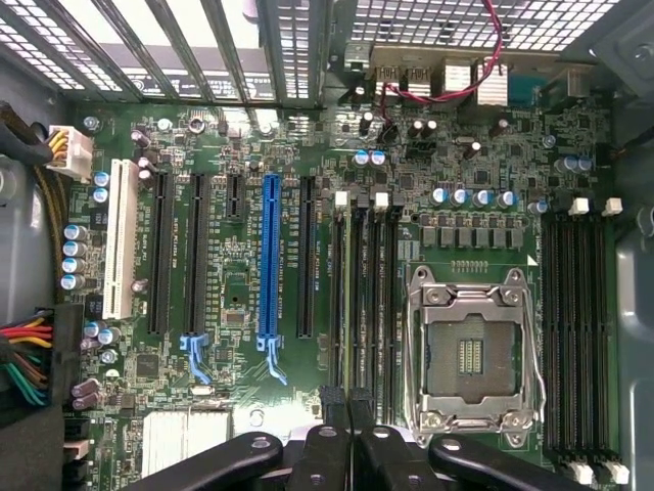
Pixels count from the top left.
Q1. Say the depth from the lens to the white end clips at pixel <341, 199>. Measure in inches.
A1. 8.5

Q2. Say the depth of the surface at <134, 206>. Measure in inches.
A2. 8.9

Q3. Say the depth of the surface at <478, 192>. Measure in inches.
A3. 9.2

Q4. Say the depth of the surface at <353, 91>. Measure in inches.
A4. 9.4

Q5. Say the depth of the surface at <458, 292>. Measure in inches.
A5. 9.1

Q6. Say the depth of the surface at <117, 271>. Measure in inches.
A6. 8.4

